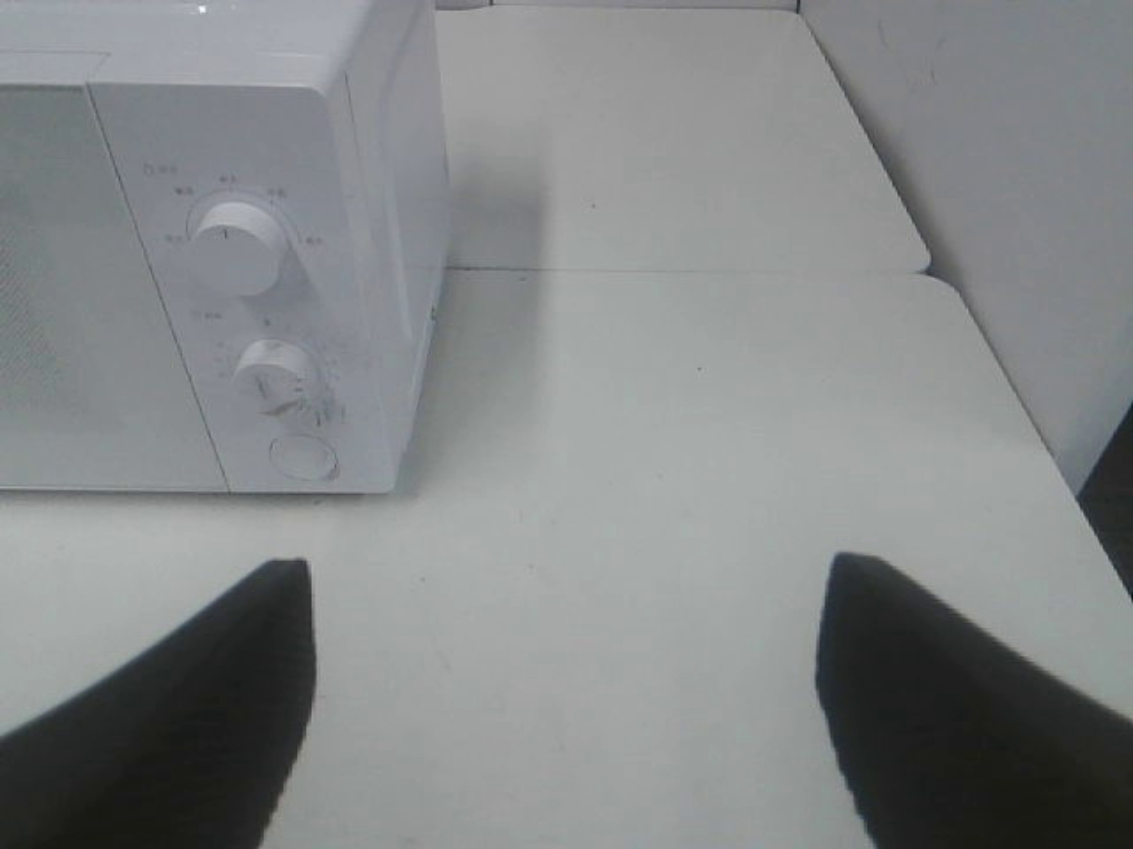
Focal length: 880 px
[request] Let's figure out how wide the round button near 305,458 is. (in millimetres) Answer in a sentence.
[reply] It's about 35mm across.
[request] Along the viewing direction, how far away is the round button near 305,458 (millimetres)? Answer in a sentence.
[reply] The round button near 305,458 sits about 477mm away.
